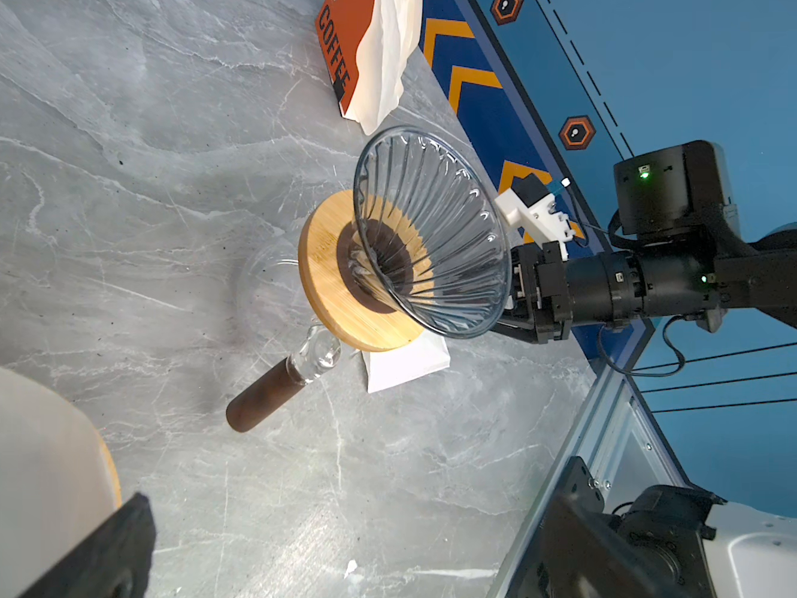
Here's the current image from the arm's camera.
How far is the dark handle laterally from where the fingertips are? Left by 4.8 centimetres.
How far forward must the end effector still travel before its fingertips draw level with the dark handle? Roughly 13.2 centimetres.
